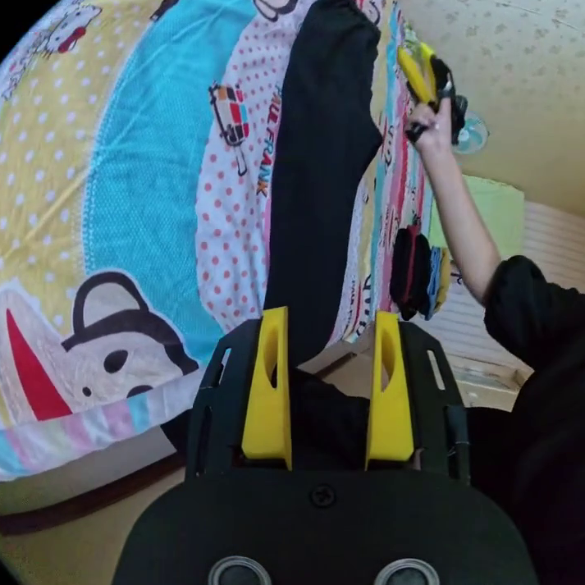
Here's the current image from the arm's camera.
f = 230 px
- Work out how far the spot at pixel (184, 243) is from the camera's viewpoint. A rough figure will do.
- 20 centimeters
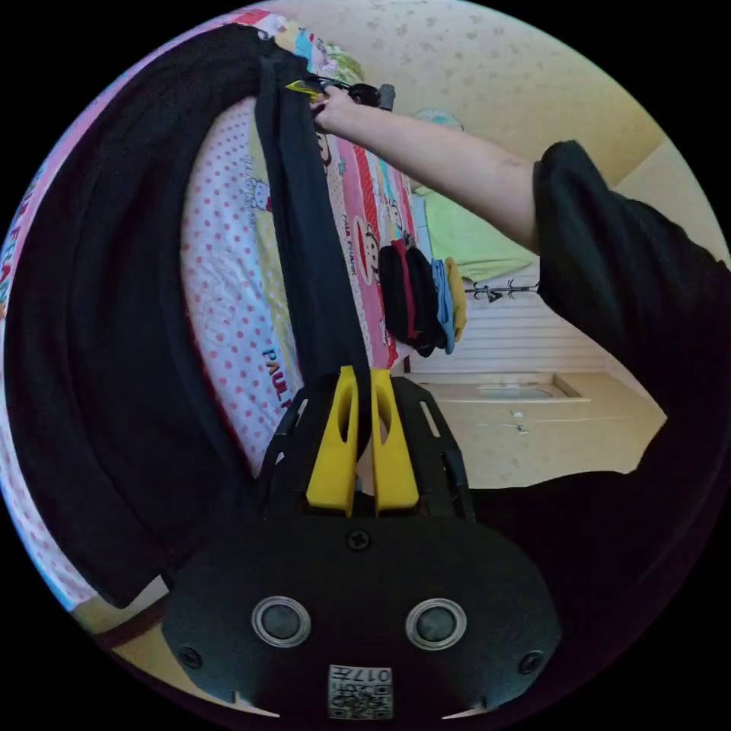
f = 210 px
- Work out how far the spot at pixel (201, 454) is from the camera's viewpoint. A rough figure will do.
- 16 centimeters
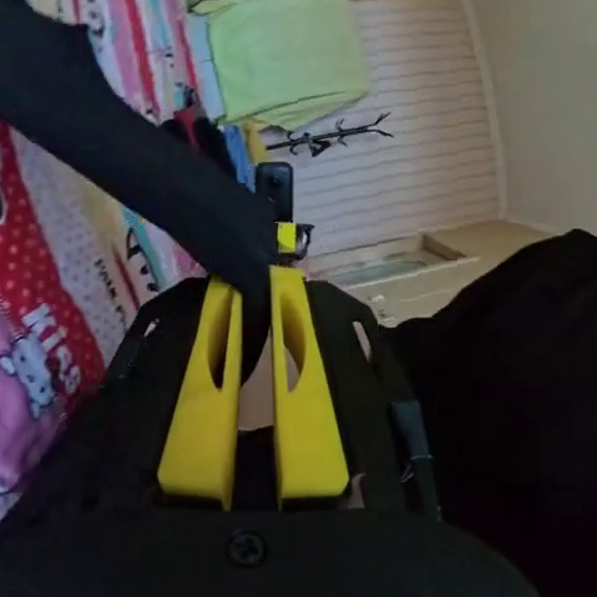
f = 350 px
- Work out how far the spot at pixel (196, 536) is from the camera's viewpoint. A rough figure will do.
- 5 centimeters
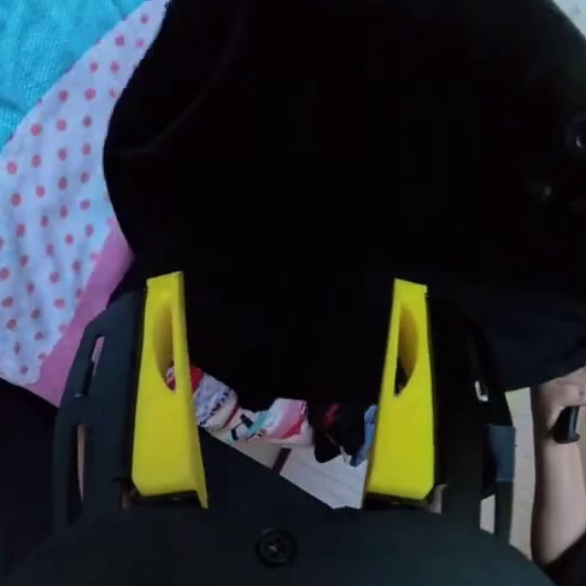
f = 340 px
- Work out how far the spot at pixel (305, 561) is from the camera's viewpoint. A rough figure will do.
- 4 centimeters
